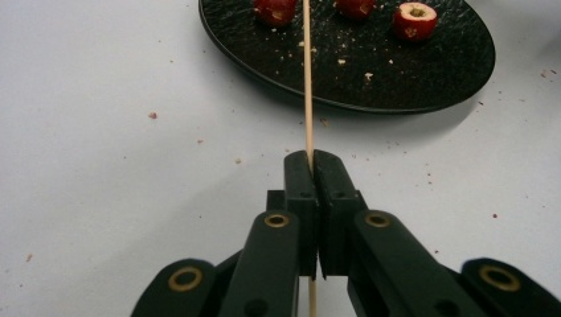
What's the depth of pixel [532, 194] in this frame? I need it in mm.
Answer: Approximately 156 millimetres.
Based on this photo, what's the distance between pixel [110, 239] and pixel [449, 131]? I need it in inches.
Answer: That's roughly 7.6 inches.
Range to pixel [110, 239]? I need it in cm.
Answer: About 12.0 centimetres from the camera.
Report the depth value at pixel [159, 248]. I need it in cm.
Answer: Roughly 12.0 centimetres from the viewpoint.
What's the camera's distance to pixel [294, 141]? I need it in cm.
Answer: Roughly 16.0 centimetres.
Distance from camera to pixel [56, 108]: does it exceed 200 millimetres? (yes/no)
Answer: No
